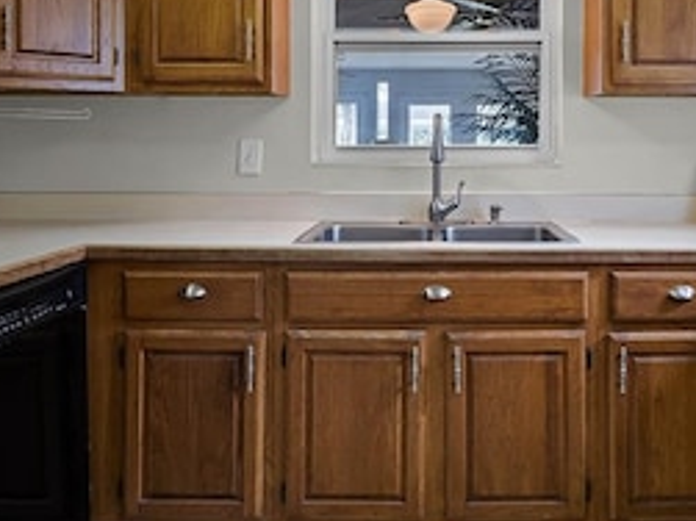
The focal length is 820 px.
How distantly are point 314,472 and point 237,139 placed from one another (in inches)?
48.8

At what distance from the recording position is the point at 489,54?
3.01m

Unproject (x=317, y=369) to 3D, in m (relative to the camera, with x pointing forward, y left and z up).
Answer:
(2.42, 0.07, -0.30)

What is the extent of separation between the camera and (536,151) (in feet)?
9.76

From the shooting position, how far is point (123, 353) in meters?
2.48

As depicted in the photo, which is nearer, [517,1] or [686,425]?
[686,425]

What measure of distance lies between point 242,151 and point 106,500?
48.2 inches

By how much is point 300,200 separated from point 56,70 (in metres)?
0.93

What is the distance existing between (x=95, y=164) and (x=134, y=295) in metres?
0.84

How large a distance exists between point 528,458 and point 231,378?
0.88 m

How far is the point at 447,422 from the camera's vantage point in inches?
94.6

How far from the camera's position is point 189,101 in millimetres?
3048

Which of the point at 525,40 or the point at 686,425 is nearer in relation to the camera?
the point at 686,425

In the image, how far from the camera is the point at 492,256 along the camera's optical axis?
2301 mm

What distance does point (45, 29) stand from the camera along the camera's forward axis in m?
2.53

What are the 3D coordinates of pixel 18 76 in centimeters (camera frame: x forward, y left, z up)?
(251, 97, 56)

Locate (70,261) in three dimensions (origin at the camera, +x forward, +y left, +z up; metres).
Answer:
(2.36, 0.74, 0.01)

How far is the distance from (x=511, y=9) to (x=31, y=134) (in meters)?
1.83

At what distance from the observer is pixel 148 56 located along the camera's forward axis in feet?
8.84

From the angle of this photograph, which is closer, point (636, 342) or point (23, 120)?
point (636, 342)

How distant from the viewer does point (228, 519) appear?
8.24 ft
